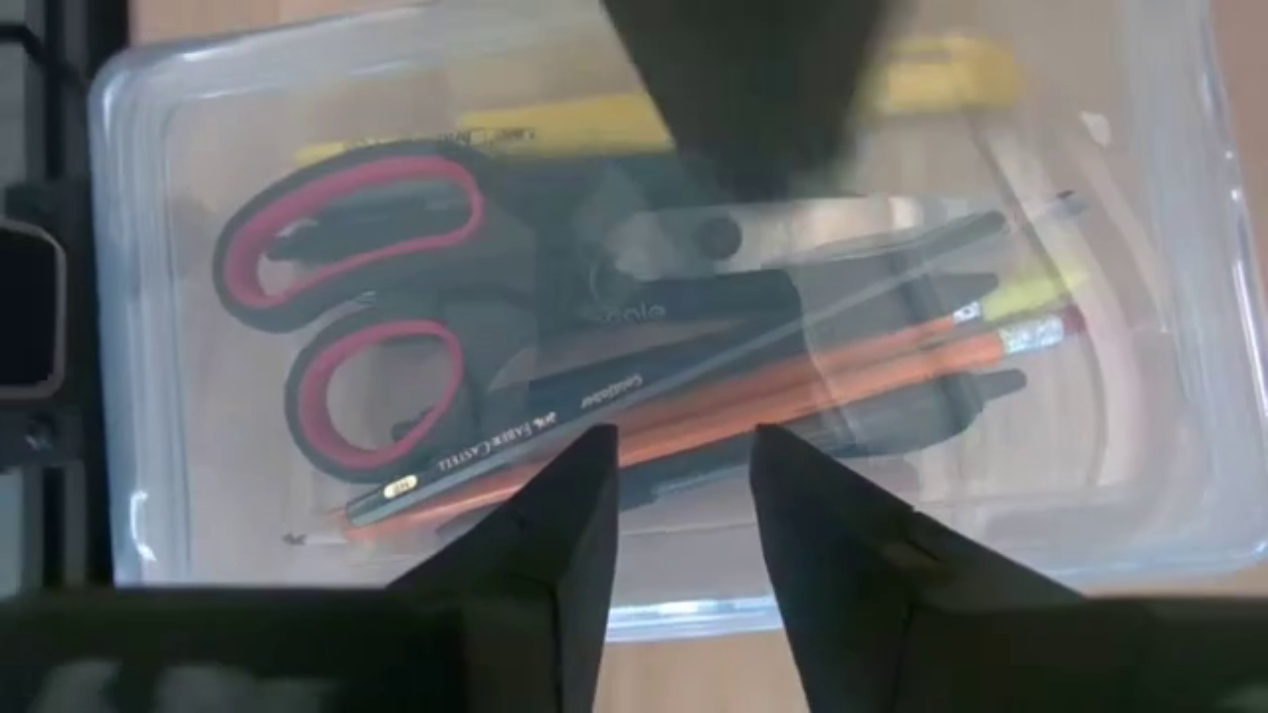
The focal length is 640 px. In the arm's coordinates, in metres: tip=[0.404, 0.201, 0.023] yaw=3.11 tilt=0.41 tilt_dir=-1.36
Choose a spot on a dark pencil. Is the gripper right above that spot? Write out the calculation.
Dark pencil: pixel (593, 405)
Going straight down, the gripper lands at: (697, 441)
Gap right in the picture: about -0.025 m
Gap up in the picture: about 0.008 m
Picture right, in the arm's axes = (cos(yaw), sin(yaw)) = (cos(3.11), sin(3.11)) = (-1.000, 0.032)
Picture up, in the arm's axes = (-sin(yaw), cos(yaw)) = (-0.032, -1.000)
Move = gap right * picture right + gap up * picture up = -0.025 * (-1.000, 0.032) + 0.008 * (-0.032, -1.000) = (0.025, -0.009) m
New position = tip + move = (0.404, 0.201) + (0.025, -0.009) = (0.429, 0.192) m
Distance to move = sqrt(0.025^2 + (-0.009)^2) = 0.027 m
Lined up (within 0.02 m)? 0.027 >= 0.02, so no
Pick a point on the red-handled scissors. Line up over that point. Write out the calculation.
Red-handled scissors: pixel (367, 298)
Going straight down, the gripper lands at: (697, 441)
Gap right in the picture: about -0.084 m
Gap up in the picture: about 0.035 m
Picture right, in the arm's axes = (cos(yaw), sin(yaw)) = (cos(3.11), sin(3.11)) = (-1.000, 0.032)
Picture up, in the arm's axes = (-sin(yaw), cos(yaw)) = (-0.032, -1.000)
Move = gap right * picture right + gap up * picture up = -0.084 * (-1.000, 0.032) + 0.035 * (-0.032, -1.000) = (0.083, -0.038) m
New position = tip + move = (0.404, 0.201) + (0.083, -0.038) = (0.487, 0.163) m
Distance to move = sqrt(0.083^2 + (-0.038)^2) = 0.091 m
Lined up before moving (within 0.02 m)? 0.091 >= 0.02, so no
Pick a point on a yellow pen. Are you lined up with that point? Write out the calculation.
Yellow pen: pixel (575, 121)
Going straight down, the gripper lands at: (697, 441)
Gap right in the picture: about -0.031 m
Gap up in the picture: about 0.080 m
Picture right, in the arm's axes = (cos(yaw), sin(yaw)) = (cos(3.11), sin(3.11)) = (-1.000, 0.032)
Picture up, in the arm's axes = (-sin(yaw), cos(yaw)) = (-0.032, -1.000)
Move = gap right * picture right + gap up * picture up = -0.031 * (-1.000, 0.032) + 0.080 * (-0.032, -1.000) = (0.028, -0.081) m
New position = tip + move = (0.404, 0.201) + (0.028, -0.081) = (0.432, 0.120) m
Distance to move = sqrt(0.028^2 + (-0.081)^2) = 0.086 m
Lined up (within 0.02 m)? 0.086 >= 0.02, so no
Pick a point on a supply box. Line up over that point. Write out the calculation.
Supply box: pixel (1110, 476)
Going straight down, the gripper lands at: (697, 441)
Gap right in the picture: about 0.093 m
Gap up in the picture: about -0.007 m
Picture right, in the arm's axes = (cos(yaw), sin(yaw)) = (cos(3.11), sin(3.11)) = (-1.000, 0.032)
Picture up, in the arm's axes = (-sin(yaw), cos(yaw)) = (-0.032, -1.000)
Move = gap right * picture right + gap up * picture up = 0.093 * (-1.000, 0.032) + (-0.007) * (-0.032, -1.000) = (-0.093, 0.010) m
New position = tip + move = (0.404, 0.201) + (-0.093, 0.010) = (0.311, 0.211) m
Distance to move = sqrt((-0.093)^2 + 0.010^2) = 0.094 m
Lined up before moving (within 0.02 m)? 0.094 >= 0.02, so no
